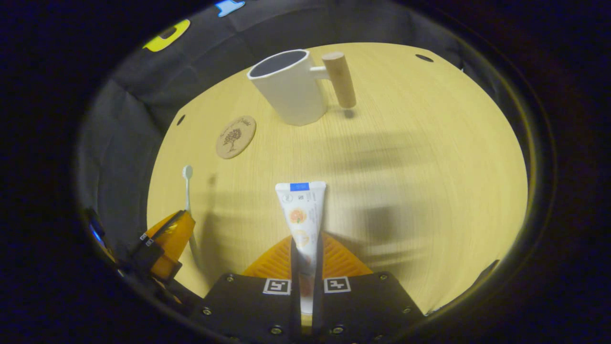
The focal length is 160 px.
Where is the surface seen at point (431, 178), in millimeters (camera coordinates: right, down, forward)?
(129, 3, 119)

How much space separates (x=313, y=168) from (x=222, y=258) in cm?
19.0

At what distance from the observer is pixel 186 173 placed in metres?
0.164

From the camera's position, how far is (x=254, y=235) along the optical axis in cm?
16.1

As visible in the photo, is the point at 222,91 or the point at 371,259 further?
the point at 222,91

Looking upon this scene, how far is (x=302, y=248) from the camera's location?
0.119 meters

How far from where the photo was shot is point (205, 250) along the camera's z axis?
17.8 centimetres

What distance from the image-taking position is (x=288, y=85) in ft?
0.404

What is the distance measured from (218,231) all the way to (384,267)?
213mm

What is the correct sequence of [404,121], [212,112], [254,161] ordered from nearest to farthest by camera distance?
[404,121] < [254,161] < [212,112]

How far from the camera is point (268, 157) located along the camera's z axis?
0.190 metres

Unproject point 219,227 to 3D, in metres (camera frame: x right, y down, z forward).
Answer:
(-0.123, 0.083, 0.181)

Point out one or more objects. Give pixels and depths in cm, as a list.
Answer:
- white cup (289, 91): 13.0 cm
- wooden handle (340, 79): 10.8 cm
- white toothpaste tube (302, 209): 13.0 cm

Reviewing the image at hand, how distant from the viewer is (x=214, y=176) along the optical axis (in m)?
0.214

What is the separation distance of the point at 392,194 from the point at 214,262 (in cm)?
26.1

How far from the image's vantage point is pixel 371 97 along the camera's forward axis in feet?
0.561

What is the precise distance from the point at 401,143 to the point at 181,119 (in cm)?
67.0
